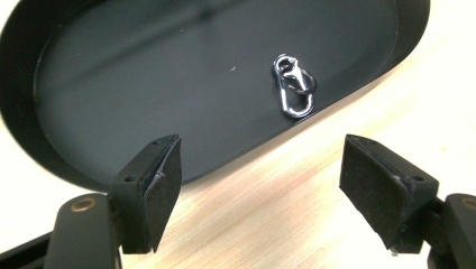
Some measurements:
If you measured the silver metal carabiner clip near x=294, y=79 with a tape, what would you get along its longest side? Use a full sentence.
The longest visible dimension of the silver metal carabiner clip near x=294, y=79 is 0.049 m.
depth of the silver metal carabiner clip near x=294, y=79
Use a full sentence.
Seen from the camera, the silver metal carabiner clip near x=294, y=79 lies at a depth of 0.184 m.
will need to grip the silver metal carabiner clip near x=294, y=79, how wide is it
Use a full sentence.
To grasp the silver metal carabiner clip near x=294, y=79, the gripper must open about 0.029 m.
